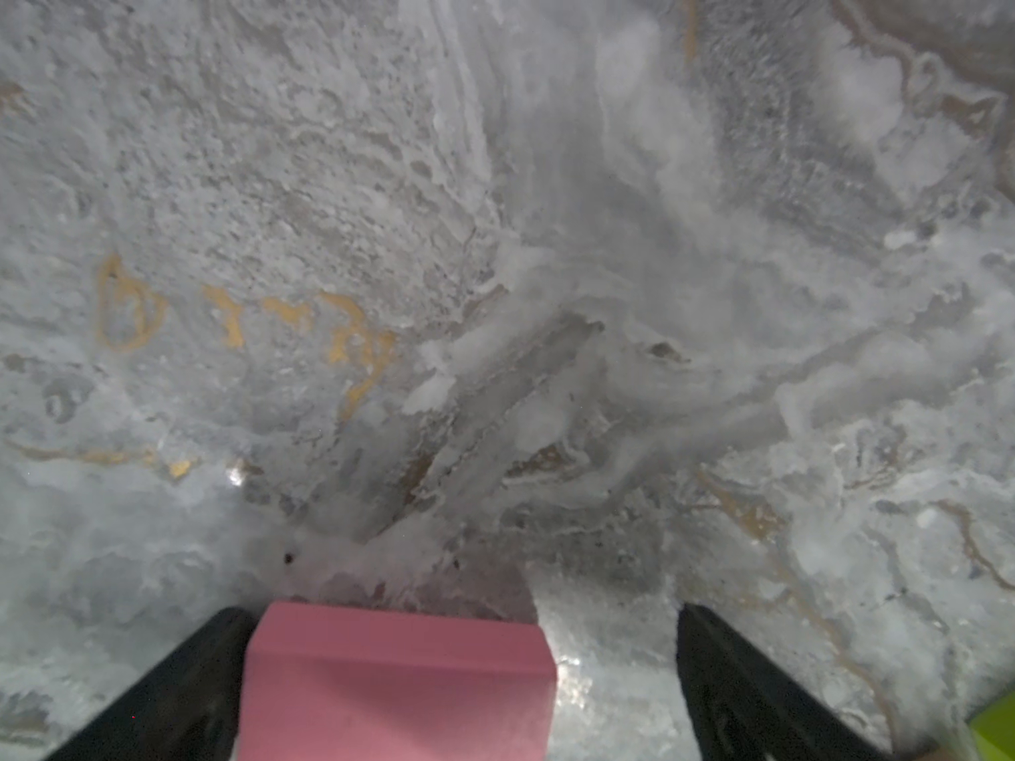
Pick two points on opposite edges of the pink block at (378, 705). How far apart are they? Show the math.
Physical size ≈ 5.8 cm
Edge pixels: (242, 693), (550, 722)
Apparent size = √((550 − 242)² + (722 − 693)²) = 309 px
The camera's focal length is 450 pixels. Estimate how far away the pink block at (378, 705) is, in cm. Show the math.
Depth = focal length × physical size / apparent size = 450 × 5.8 / 309 = 8.4 cm
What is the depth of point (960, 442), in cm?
10.7
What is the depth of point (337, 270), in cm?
9.0
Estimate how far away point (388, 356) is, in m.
0.093
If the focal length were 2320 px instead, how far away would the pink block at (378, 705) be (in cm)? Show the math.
Depth = focal length × physical size / apparent size = 2320 × 5.8 / 309 = 43.5 cm
